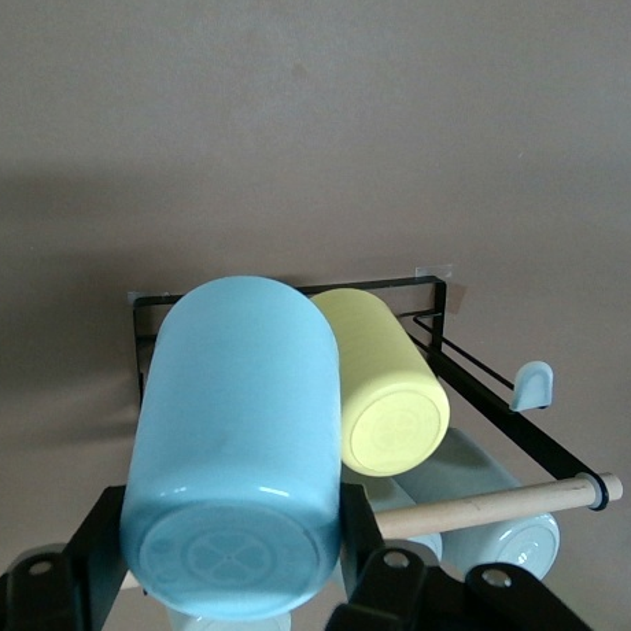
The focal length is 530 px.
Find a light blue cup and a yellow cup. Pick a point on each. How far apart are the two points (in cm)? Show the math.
Light blue cup: pixel (232, 531), depth: about 12.4 cm
Yellow cup: pixel (394, 401), depth: about 23.6 cm
Offset in the image plane: about 6.5 cm
Depth offset = 23.6 - 12.4 = 11.2 cm
Total distance = sqrt(offset in the image plane^2 + depth offset^2) = sqrt(6.5^2 + 11.2^2) = 12.9 cm
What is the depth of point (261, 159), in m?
0.352
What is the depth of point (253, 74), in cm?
33.3
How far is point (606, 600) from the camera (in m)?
0.605
